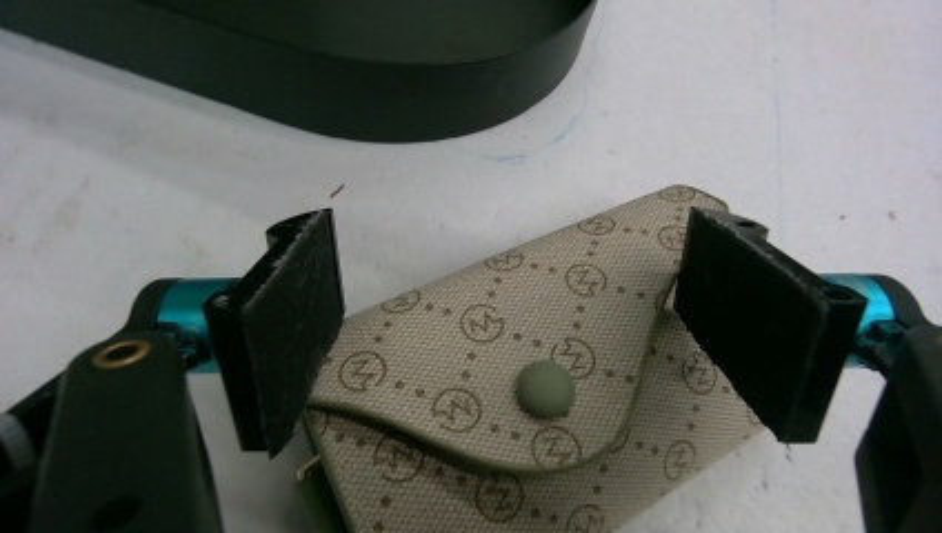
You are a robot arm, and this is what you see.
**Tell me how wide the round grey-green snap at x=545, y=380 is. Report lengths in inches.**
0.4 in

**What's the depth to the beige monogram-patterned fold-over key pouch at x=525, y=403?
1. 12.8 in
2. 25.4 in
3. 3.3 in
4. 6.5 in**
3. 3.3 in

